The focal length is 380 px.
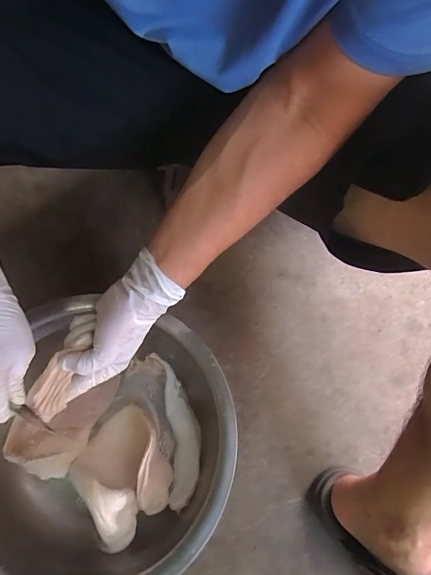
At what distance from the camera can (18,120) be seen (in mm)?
399

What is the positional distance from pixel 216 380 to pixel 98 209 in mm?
364

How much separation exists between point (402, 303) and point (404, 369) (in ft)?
0.341

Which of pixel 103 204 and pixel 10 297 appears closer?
pixel 10 297

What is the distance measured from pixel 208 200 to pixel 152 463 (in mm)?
322

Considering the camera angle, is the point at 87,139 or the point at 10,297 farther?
the point at 87,139

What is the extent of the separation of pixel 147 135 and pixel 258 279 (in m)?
0.272

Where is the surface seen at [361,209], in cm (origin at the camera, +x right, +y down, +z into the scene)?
(12.0, -6.4, 31.3)

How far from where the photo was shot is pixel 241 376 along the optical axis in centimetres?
56.9

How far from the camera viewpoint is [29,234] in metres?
0.641

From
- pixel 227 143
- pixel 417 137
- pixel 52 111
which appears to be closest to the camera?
pixel 417 137

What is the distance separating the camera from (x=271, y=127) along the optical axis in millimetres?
313

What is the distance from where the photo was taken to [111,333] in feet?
1.234

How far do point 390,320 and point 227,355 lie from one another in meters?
0.261

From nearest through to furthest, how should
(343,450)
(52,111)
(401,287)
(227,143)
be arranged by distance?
(227,143) → (52,111) → (343,450) → (401,287)

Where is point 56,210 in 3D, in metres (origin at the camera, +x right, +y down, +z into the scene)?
(-0.272, -0.132, 0.653)

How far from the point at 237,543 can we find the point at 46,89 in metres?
0.593

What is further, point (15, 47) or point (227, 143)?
point (15, 47)

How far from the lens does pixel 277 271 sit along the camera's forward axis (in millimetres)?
615

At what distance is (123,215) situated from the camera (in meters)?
0.637

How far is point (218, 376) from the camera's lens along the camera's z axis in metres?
0.461

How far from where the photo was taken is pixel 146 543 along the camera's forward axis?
1.456ft

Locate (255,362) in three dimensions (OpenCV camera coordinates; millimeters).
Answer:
(59, 112, 571)
